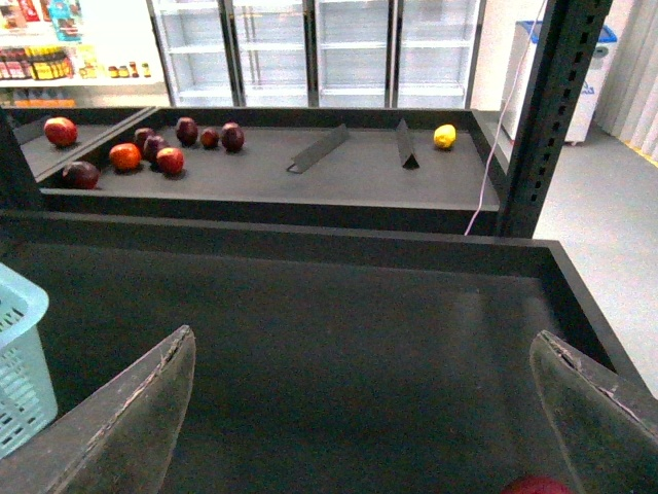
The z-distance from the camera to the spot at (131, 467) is 0.074 m.
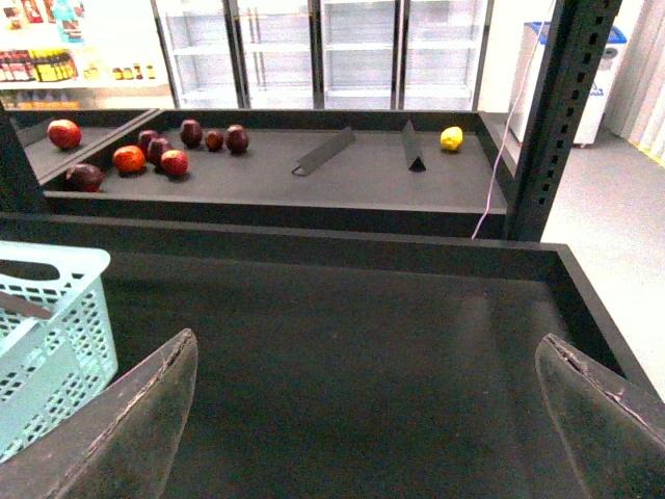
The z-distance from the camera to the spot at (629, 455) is 0.073 m.
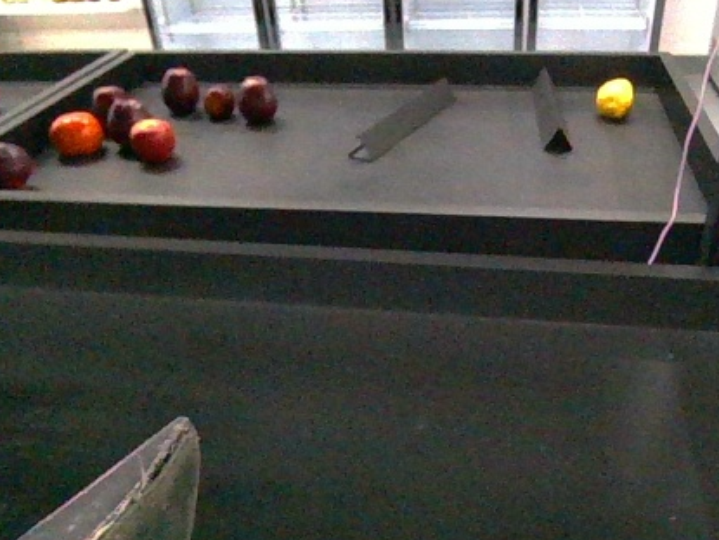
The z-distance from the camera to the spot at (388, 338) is 0.783 m.
